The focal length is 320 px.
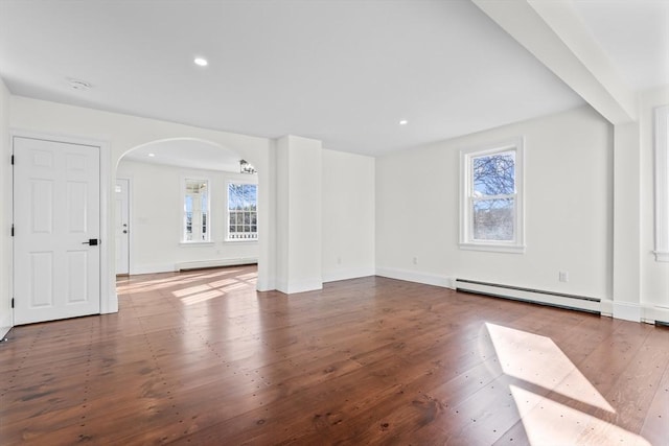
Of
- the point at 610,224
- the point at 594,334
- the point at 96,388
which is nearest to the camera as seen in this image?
the point at 96,388

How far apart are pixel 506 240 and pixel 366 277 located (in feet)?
9.44

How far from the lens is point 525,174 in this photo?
4.66 m

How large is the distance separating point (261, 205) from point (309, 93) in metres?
2.55

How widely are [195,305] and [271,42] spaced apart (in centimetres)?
362

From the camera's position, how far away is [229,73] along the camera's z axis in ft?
10.2

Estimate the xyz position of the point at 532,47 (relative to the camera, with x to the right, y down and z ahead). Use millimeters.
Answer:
(1334, -1182, 2148)

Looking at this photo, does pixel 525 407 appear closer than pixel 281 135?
Yes

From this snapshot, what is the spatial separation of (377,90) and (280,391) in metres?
3.08

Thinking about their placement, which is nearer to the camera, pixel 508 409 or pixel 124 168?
pixel 508 409

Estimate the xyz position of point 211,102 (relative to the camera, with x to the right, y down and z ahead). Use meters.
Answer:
(-1.48, -1.45, 3.85)

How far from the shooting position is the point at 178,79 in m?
3.23

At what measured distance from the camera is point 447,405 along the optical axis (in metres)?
2.04

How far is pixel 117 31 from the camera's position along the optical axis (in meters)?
2.42

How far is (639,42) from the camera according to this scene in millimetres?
2637

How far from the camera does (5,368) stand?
8.47 ft

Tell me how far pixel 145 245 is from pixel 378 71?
681cm

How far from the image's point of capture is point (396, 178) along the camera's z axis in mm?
6594

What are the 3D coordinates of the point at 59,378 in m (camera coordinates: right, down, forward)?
(-2.09, 1.18, 2.42)

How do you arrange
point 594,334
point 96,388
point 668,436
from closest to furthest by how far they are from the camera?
point 668,436 → point 96,388 → point 594,334

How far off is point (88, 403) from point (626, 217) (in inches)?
214

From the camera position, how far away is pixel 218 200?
8.62m

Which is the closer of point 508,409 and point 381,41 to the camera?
point 508,409
